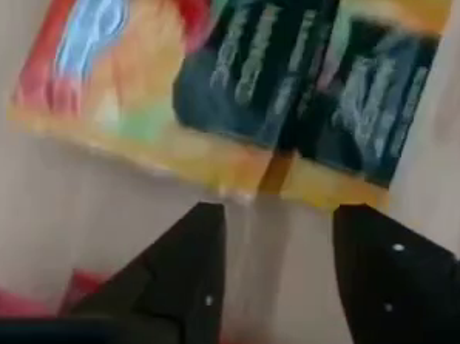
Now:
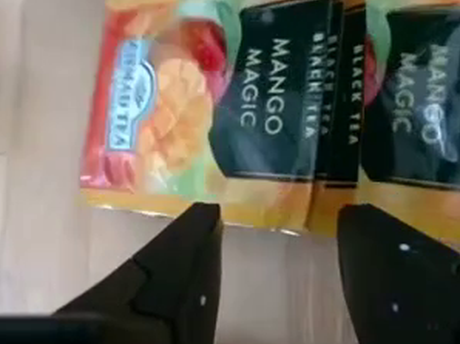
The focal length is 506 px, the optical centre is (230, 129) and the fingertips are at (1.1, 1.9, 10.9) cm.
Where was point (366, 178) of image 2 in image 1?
[299, 154]
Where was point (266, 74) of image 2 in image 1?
[248, 38]
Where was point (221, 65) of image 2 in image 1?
[203, 17]
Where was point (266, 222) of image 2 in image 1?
[215, 179]
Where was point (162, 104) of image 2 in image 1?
[130, 39]
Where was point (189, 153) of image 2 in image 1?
[147, 96]
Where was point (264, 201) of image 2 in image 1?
[218, 159]
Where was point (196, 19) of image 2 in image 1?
out of view
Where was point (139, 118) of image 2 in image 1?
[99, 46]
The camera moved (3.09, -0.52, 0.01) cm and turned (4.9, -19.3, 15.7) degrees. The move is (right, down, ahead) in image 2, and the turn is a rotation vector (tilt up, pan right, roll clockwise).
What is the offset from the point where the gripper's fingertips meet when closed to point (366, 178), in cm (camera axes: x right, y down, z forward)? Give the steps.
Same point in image 1: (299, 154)
Lens distortion: small
Without the rotation = (299, 154) rotated by (-4.9, 19.3, -15.7) degrees = (499, 155)
Disparity in x = 499 - 366 = 133 px
Pixels from centre = 499 - 230 = 269 px
Depth = (focal length * move right - pixels from centre * move ahead) / disparity = (506 * 3.09 - 269 * 0.01) / 133 = (1563.54 - 2.69) / 133 = 1560.85 / 133 = 11.7 cm
Right of the camera = (x - centre x) * depth / focal length = (366 - 230) * 11.7 / 506 = 3.1 cm
Down from the camera = (y - centre y) * depth / focal length = (178 - 129) * 11.7 / 506 = 1.1 cm
Offset = (right, down, depth) - fingertips = (3.1, 1.1, 11.7) - (1.1, 1.9, 10.9) = (2.0, -0.8, 0.8) cm
Is that point where the fingertips would close? maybe
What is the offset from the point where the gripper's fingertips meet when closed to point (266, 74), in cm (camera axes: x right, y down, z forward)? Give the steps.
Same point in image 1: (248, 38)
Lens distortion: small
Without the rotation = (248, 38) rotated by (-4.9, 19.3, -15.7) degrees = (402, 52)
Disparity in x = 402 - 266 = 136 px
Pixels from centre = 402 - 230 = 172 px
Depth = (focal length * move right - pixels from centre * move ahead) / disparity = (506 * 3.09 - 172 * 0.01) / 136 = (1563.54 - 1.72) / 136 = 1561.82 / 136 = 11.5 cm
Right of the camera = (x - centre x) * depth / focal length = (266 - 230) * 11.5 / 506 = 0.8 cm
Down from the camera = (y - centre y) * depth / focal length = (74 - 129) * 11.5 / 506 = -1.2 cm
Offset = (right, down, depth) - fingertips = (0.8, -1.2, 11.5) - (1.1, 1.9, 10.9) = (-0.3, -3.1, 0.6) cm
Is that point where the fingertips would close? no
